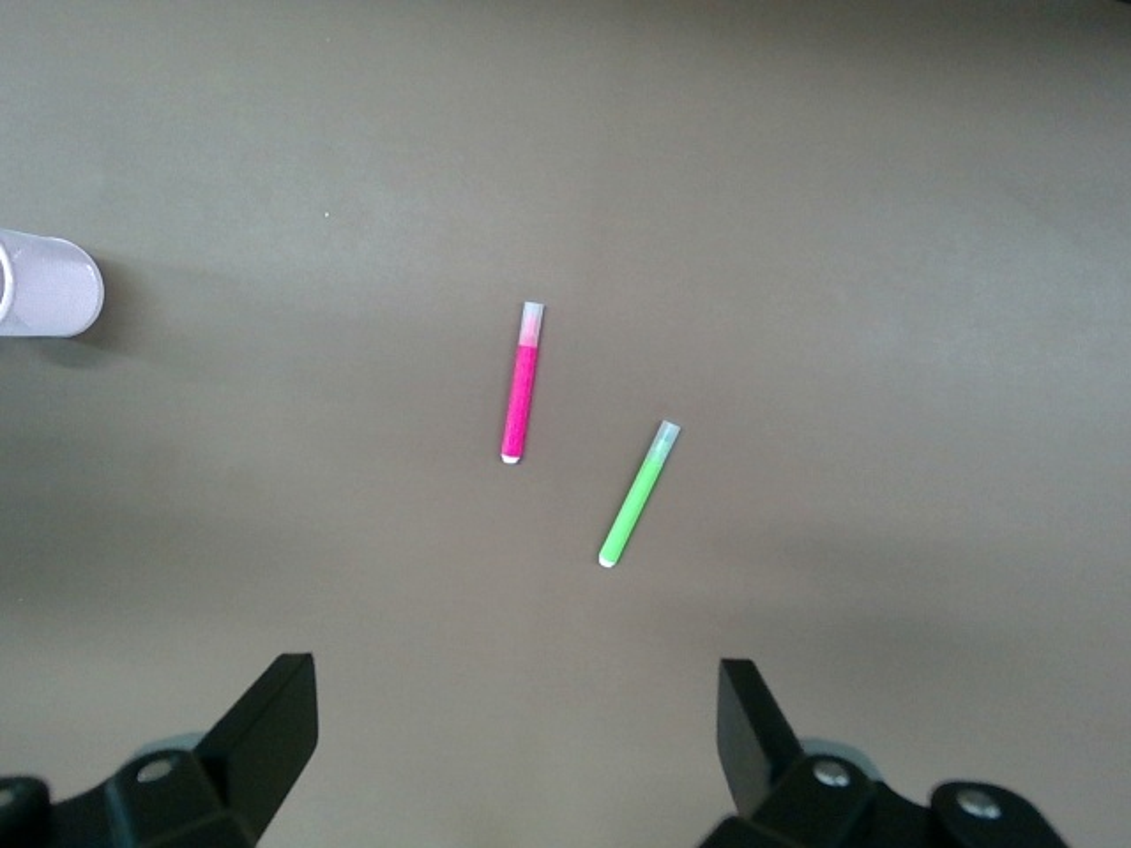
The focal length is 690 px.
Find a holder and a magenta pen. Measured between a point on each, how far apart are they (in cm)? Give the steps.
Holder: at (45, 283), depth: about 49.9 cm
Magenta pen: at (522, 405), depth: about 55.9 cm
Offset in the image plane: about 35.9 cm
Depth offset = 55.9 - 49.9 = 6.0 cm
Distance = sqrt(offset in the image plane^2 + depth offset^2) = sqrt(35.9^2 + 6.0^2) = 36.4 cm
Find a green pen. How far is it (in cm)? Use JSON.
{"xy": [640, 497], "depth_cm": 56.4}
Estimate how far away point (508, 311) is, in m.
0.557
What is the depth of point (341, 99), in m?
0.541
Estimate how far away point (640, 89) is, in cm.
53.3
